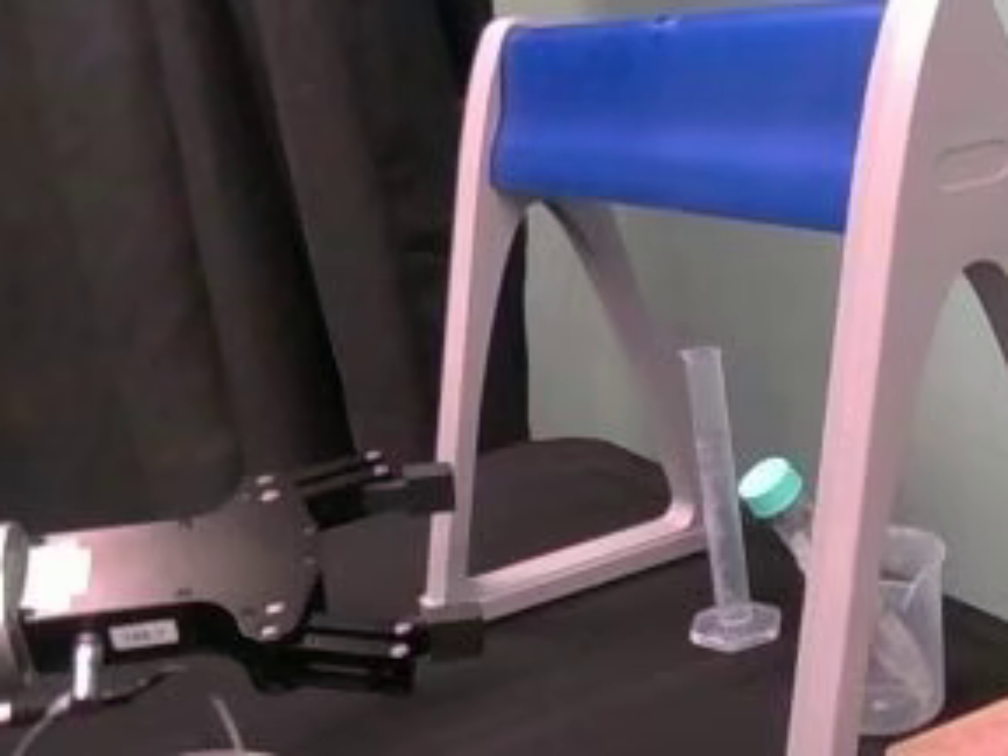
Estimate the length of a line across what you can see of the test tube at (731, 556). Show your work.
Physical span ≈ 11.4 cm
Endpoints: (726, 392), (735, 647)
Span in pixels = √((735 − 726)² + (647 − 392)²) = 255 px
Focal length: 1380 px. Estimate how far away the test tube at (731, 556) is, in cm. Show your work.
Depth = focal length × physical span / span in pixels = 1380 × 11.4 / 255 = 61.7 cm
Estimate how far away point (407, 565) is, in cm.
75.9
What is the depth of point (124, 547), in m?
0.462
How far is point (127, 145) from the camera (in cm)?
115.6
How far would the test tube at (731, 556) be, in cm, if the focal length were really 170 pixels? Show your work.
Depth = focal length × physical span / span in pixels = 170 × 11.4 / 255 = 7.6 cm
